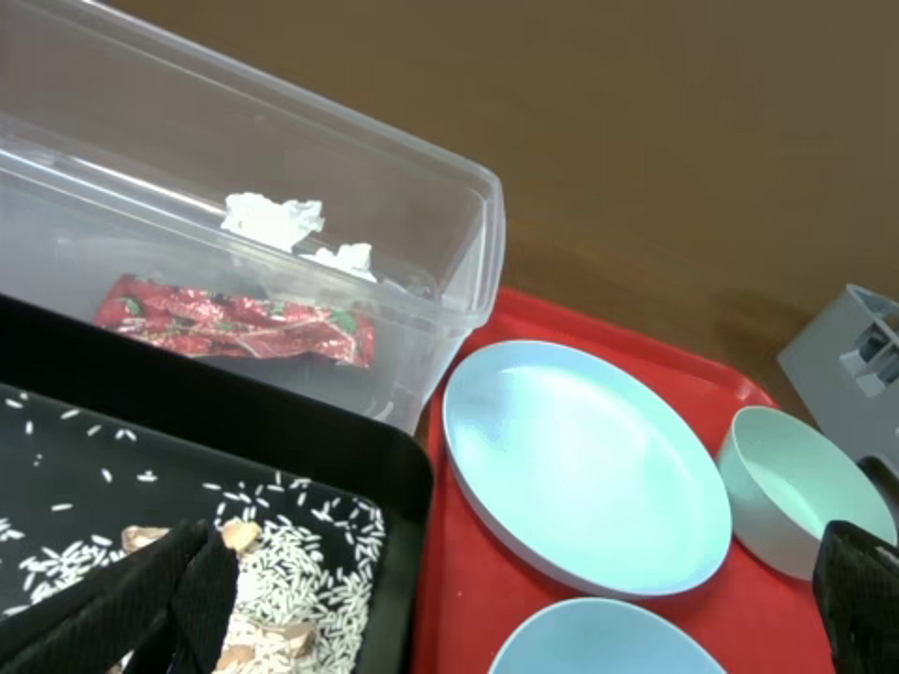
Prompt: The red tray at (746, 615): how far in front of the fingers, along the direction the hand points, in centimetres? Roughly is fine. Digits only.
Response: 16

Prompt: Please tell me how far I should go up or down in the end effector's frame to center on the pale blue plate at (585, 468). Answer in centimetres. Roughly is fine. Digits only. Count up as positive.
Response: -16

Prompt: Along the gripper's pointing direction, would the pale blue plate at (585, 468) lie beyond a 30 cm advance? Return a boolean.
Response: False

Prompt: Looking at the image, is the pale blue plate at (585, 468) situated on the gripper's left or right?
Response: right

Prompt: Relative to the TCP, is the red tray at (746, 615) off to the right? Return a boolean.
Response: True

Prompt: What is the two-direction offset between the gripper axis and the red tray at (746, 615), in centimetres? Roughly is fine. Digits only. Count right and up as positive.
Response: [12, -21]

